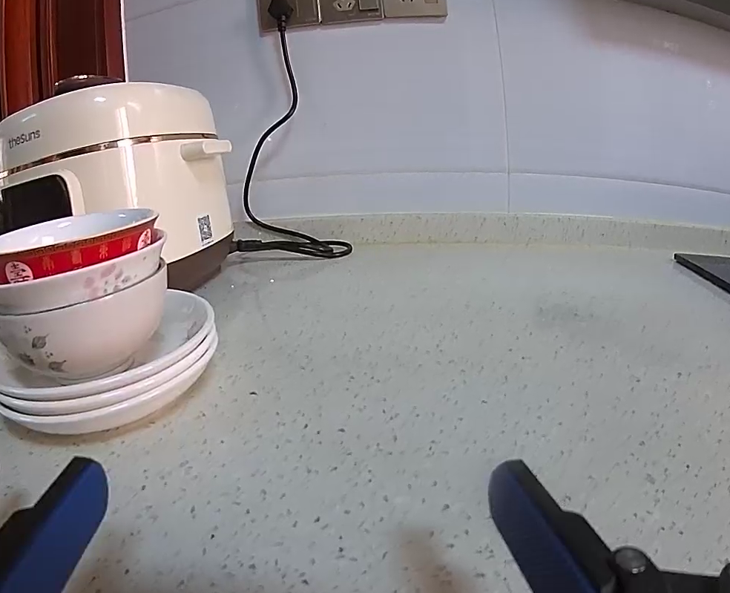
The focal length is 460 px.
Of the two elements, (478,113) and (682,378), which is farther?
(478,113)

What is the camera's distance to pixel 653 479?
15.1 cm

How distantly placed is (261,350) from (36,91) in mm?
556

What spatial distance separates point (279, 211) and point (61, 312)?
43.6cm

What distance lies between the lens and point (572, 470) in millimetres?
164

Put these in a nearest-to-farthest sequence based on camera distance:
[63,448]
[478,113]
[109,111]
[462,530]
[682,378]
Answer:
[462,530]
[63,448]
[682,378]
[109,111]
[478,113]

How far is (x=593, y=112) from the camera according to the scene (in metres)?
0.506

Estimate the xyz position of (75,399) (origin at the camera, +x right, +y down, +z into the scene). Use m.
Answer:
(-0.127, 0.044, 0.169)

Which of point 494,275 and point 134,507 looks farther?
point 494,275

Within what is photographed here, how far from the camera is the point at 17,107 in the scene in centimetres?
47.2

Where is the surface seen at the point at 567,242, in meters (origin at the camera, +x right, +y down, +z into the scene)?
(0.261, -0.072, 0.544)

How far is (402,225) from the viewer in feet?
1.841

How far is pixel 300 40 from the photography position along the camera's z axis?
1.691 ft

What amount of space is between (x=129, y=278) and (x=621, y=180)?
22.85 inches

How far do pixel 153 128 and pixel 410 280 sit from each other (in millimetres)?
271

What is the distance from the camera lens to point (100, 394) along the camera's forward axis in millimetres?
173

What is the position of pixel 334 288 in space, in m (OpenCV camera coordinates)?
(-0.028, -0.008, 0.427)

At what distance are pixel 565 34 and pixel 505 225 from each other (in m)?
0.275

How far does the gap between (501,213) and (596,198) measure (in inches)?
5.34

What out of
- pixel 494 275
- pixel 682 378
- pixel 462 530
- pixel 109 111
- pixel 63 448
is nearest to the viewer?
pixel 462 530

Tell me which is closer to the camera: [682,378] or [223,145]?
[682,378]

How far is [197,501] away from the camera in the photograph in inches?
5.91

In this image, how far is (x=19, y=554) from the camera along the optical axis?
53 millimetres
